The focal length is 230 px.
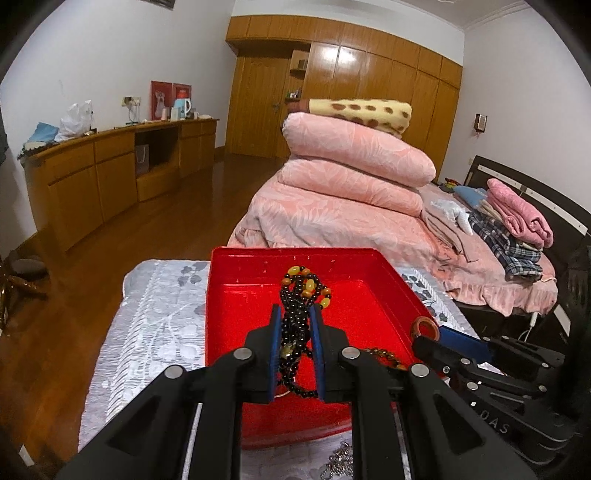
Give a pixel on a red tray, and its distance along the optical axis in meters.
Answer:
[259,288], 0.324 meters

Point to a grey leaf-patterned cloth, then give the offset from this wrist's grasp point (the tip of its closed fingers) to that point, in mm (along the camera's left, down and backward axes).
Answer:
(155, 332), offset (166, 61, -90)

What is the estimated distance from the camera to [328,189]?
860 mm

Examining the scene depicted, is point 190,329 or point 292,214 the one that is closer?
point 190,329

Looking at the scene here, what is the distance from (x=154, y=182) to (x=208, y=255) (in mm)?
949

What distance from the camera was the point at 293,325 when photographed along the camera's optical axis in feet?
0.370

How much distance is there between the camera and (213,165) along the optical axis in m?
2.694

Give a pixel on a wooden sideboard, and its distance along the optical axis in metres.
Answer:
[111,173], 1.046 metres

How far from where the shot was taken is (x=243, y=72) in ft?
9.279

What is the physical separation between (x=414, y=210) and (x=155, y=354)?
0.984m

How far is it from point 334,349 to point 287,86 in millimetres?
3694

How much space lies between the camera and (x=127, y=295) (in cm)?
25.6

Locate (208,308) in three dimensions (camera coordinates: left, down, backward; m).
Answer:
(0.082, 0.053, -0.198)

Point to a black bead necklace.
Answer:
[296,325]

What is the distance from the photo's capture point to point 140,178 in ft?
4.493

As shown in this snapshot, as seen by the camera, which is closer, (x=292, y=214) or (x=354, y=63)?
(x=292, y=214)

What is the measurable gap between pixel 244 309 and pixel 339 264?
0.512ft

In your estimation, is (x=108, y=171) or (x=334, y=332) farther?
(x=108, y=171)

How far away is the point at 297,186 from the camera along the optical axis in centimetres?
87.6

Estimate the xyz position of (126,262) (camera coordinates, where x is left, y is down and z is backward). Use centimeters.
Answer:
(89.6, 5.6, -95.8)

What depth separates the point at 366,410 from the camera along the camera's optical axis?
0.048 metres
